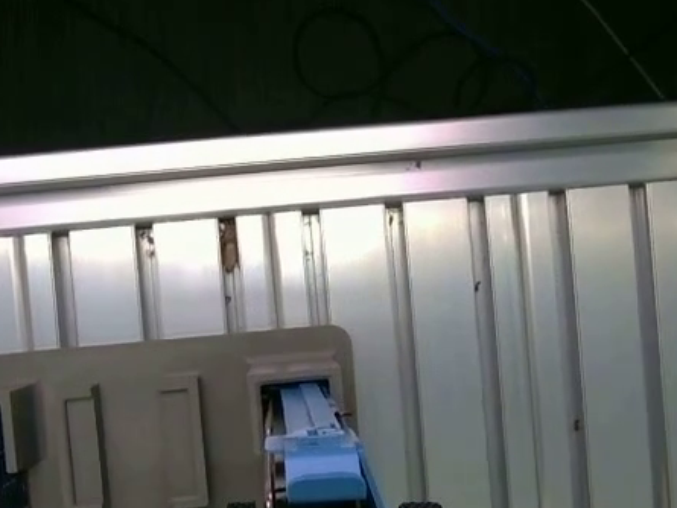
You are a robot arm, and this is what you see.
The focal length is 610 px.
what's the real distance point column 174, row 492 to point column 610, row 123
Tell me briefly.
=> The vector from point column 174, row 492 to point column 610, row 123 has a length of 269mm.
Tell me how far it is between point column 472, row 37 and point column 40, row 215. Tell me briefly.
=> From point column 472, row 37 to point column 40, row 215 it is 1052mm.
i need the depth for point column 613, row 122
Tell me briefly.
=> In camera coordinates, point column 613, row 122 has a depth of 304mm.
